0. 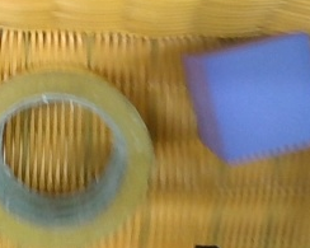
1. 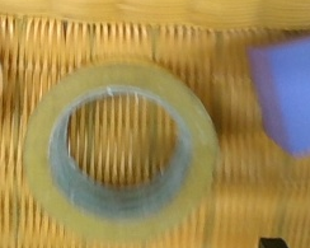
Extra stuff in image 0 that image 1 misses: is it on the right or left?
Right
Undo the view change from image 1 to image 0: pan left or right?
Left
